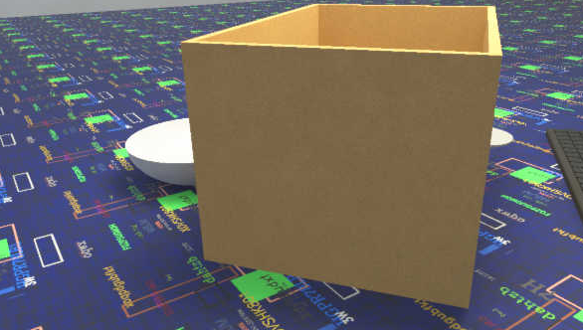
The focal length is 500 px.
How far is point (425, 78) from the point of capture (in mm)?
371

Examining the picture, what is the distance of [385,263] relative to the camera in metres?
0.443

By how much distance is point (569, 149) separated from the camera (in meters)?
0.725

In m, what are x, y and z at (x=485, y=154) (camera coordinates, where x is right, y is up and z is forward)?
(0.149, 0.008, 0.376)

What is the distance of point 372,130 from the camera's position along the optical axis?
0.401m

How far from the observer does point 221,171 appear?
1.533 feet

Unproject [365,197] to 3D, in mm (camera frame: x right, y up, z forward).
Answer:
(64, -28, 425)

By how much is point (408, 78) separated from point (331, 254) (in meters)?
0.179

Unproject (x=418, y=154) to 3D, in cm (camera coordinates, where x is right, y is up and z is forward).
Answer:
(10.2, 0.8, 39.5)

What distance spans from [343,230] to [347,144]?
82mm

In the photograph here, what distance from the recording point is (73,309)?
0.449 metres

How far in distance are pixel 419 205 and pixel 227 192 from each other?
17.8cm

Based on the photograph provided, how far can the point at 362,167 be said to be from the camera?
0.416m

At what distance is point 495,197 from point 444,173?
27.3 cm

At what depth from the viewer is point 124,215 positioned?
612 mm

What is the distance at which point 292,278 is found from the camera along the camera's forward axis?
48.0cm
